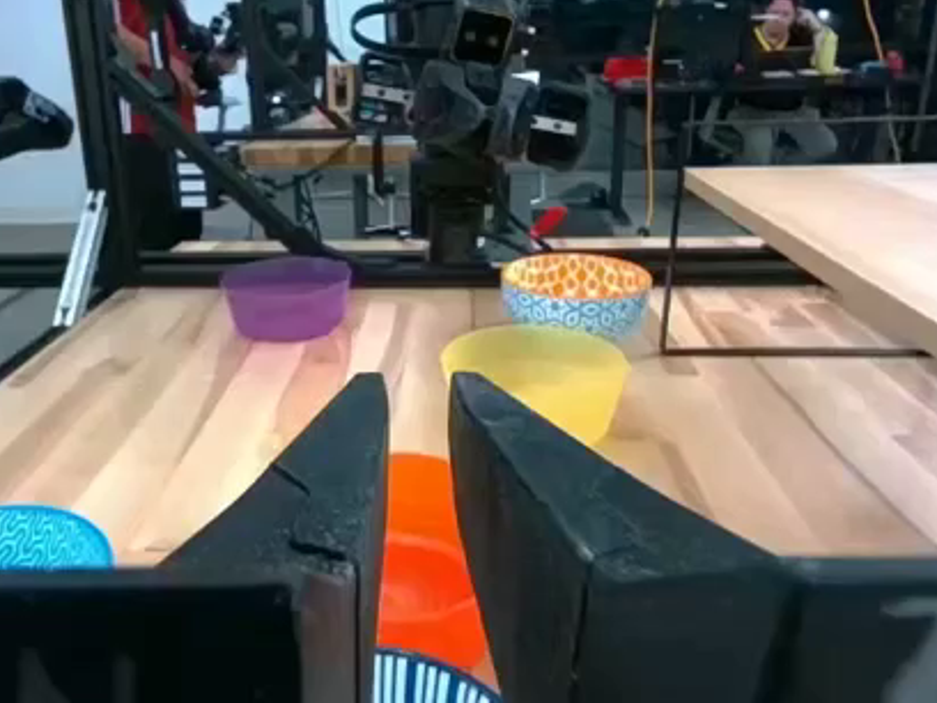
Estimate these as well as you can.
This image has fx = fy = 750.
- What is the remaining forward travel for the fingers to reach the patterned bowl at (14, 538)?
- 156 millimetres
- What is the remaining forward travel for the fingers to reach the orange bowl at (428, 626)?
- 123 millimetres
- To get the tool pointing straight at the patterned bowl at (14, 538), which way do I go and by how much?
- 153 millimetres to the left, 149 millimetres down
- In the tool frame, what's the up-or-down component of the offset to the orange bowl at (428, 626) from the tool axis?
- 162 millimetres down
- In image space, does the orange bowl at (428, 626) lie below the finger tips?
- yes
